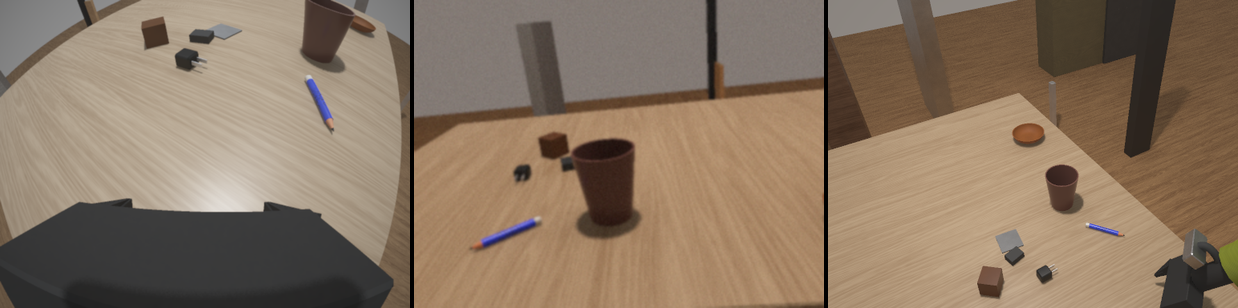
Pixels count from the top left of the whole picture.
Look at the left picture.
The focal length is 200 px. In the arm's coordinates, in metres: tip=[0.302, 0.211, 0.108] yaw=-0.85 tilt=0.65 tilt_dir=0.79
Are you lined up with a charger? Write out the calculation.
Charger: at (188, 59)
Spot straight below the gripper: (200, 216)
Offset right in the picture: about -0.024 m
Offset up in the picture: about 0.207 m
Picture right, in the arm's axes = (cos(yaw), sin(yaw)) = (cos(-0.85), sin(-0.85)) = (0.660, -0.751)
Picture up, in the arm's axes = (-sin(yaw), cos(yaw)) = (0.751, 0.660)
Move = offset right * picture right + offset up * picture up = -0.024 * (0.660, -0.751) + 0.207 * (0.751, 0.660) = (0.140, 0.155) m
New position = tip + move = (0.302, 0.211) + (0.140, 0.155) = (0.442, 0.366) m
Length of the move = sqrt(0.140^2 + 0.155^2) = 0.209 m
Lined up (within 0.02 m)? 0.209 >= 0.02, so no
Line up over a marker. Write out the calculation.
Marker: at (320, 101)
Spot straight below the gripper: (200, 216)
Offset right in the picture: about 0.146 m
Offset up in the picture: about 0.133 m
Picture right, in the arm's axes = (cos(yaw), sin(yaw)) = (cos(-0.85), sin(-0.85)) = (0.660, -0.751)
Picture up, in the arm's axes = (-sin(yaw), cos(yaw)) = (0.751, 0.660)
Move = offset right * picture right + offset up * picture up = 0.146 * (0.660, -0.751) + 0.133 * (0.751, 0.660) = (0.196, -0.022) m
New position = tip + move = (0.302, 0.211) + (0.196, -0.022) = (0.498, 0.189) m
Length of the move = sqrt(0.196^2 + (-0.022)^2) = 0.197 m
Lined up before moving (within 0.02 m)? 0.197 >= 0.02, so no
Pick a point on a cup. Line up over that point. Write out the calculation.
Cup: at (324, 29)
Spot straight below the gripper: (200, 216)
Offset right in the picture: about 0.182 m
Offset up in the picture: about 0.239 m
Picture right, in the arm's axes = (cos(yaw), sin(yaw)) = (cos(-0.85), sin(-0.85)) = (0.660, -0.751)
Picture up, in the arm's axes = (-sin(yaw), cos(yaw)) = (0.751, 0.660)
Move = offset right * picture right + offset up * picture up = 0.182 * (0.660, -0.751) + 0.239 * (0.751, 0.660) = (0.300, 0.021) m
New position = tip + move = (0.302, 0.211) + (0.300, 0.021) = (0.602, 0.232) m
Length of the move = sqrt(0.300^2 + 0.021^2) = 0.301 m
Lined up before moving (within 0.02 m)? 0.301 >= 0.02, so no
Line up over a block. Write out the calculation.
Block: at (201, 36)
Spot straight below the gripper: (200, 216)
Offset right in the picture: about -0.008 m
Offset up in the picture: about 0.294 m
Picture right, in the arm's axes = (cos(yaw), sin(yaw)) = (cos(-0.85), sin(-0.85)) = (0.660, -0.751)
Picture up, in the arm's axes = (-sin(yaw), cos(yaw)) = (0.751, 0.660)
Move = offset right * picture right + offset up * picture up = -0.008 * (0.660, -0.751) + 0.294 * (0.751, 0.660) = (0.216, 0.200) m
New position = tip + move = (0.302, 0.211) + (0.216, 0.200) = (0.518, 0.411) m
Length of the move = sqrt(0.216^2 + 0.200^2) = 0.294 m
Lined up before moving (within 0.02 m)? 0.294 >= 0.02, so no
